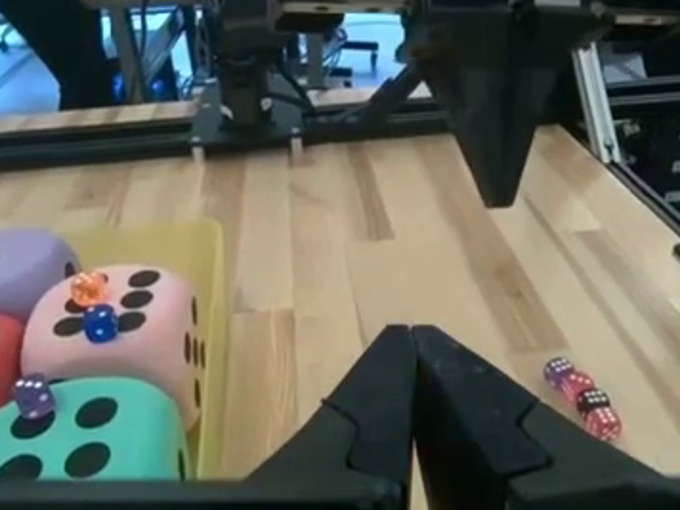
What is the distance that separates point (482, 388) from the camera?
7.9cm

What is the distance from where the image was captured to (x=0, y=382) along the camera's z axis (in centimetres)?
30.1

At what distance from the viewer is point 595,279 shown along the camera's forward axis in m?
0.46

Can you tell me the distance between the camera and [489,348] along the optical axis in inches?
15.90

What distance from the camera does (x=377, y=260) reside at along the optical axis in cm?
49.9

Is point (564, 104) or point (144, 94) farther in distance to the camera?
point (144, 94)

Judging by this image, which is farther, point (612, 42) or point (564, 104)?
point (564, 104)

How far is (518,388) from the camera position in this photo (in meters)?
0.08

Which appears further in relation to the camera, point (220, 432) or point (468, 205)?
point (468, 205)

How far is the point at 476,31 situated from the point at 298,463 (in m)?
0.20

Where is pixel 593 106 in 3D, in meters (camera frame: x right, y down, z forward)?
(0.265, -0.156, 0.635)

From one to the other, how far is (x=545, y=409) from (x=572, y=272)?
1.388 ft

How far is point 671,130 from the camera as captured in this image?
0.71 meters

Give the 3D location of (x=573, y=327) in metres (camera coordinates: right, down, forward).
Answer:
(0.158, 0.049, 0.415)

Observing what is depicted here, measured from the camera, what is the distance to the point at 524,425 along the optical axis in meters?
0.07

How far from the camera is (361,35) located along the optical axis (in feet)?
11.38

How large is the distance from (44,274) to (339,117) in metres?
0.41

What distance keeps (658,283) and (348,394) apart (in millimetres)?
439

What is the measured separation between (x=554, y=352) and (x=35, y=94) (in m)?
3.72

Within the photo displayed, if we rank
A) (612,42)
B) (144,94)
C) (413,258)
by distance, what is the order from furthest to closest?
(144,94), (413,258), (612,42)

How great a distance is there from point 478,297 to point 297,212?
198 mm

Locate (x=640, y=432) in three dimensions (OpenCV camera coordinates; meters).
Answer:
(0.167, 0.099, 0.339)

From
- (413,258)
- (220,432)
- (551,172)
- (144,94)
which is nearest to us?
(220,432)
